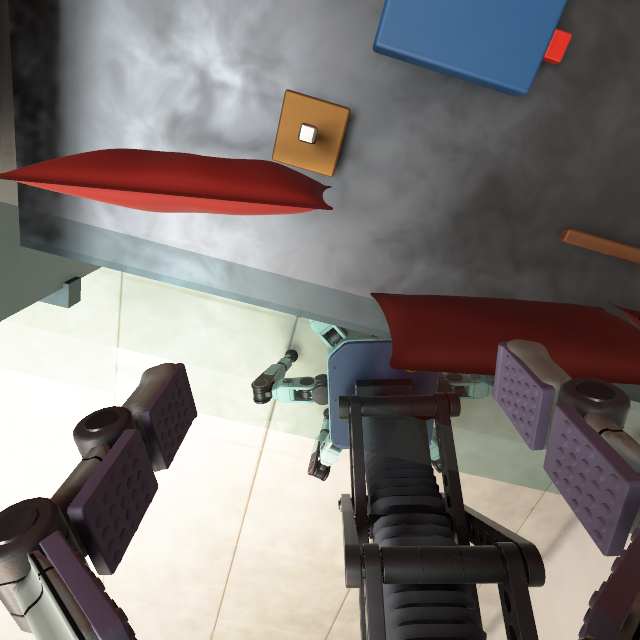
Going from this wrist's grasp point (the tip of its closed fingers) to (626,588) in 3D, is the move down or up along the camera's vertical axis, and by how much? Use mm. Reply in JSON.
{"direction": "down", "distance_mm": 20}

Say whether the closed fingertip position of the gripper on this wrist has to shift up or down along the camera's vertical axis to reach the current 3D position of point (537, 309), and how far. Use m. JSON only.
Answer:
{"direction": "up", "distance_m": 0.031}

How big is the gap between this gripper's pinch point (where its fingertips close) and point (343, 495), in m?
0.923

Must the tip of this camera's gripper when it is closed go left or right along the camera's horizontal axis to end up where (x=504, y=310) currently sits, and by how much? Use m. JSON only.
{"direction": "right", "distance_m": 0.163}

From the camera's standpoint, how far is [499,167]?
0.440 meters

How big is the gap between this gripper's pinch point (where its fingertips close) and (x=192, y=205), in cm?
19.9

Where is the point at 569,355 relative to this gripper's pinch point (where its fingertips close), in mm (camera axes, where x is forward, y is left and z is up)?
(174, -192, -8)

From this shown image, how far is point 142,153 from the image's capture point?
30.7 cm

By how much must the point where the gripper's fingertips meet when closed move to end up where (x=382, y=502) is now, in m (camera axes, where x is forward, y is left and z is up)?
(0.615, -0.113, -0.331)

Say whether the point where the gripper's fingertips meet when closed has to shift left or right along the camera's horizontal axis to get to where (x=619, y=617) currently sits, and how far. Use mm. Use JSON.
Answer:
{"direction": "right", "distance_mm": 36}

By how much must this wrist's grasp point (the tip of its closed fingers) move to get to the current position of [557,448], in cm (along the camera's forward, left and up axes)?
(-4.0, -5.3, -1.2)

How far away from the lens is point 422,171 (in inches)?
17.46

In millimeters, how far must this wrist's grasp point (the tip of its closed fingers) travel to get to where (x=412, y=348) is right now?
191

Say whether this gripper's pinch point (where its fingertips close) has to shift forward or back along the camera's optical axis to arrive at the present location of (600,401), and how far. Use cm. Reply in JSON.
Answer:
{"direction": "back", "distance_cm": 4.1}

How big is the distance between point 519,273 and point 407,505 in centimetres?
49.3

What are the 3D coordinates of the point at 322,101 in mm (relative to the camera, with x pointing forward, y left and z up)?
(400, -3, 223)

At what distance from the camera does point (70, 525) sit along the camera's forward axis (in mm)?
90

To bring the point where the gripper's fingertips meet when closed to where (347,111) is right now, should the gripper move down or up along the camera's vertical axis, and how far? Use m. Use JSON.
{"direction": "up", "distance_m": 0.235}

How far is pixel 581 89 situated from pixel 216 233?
42.6cm
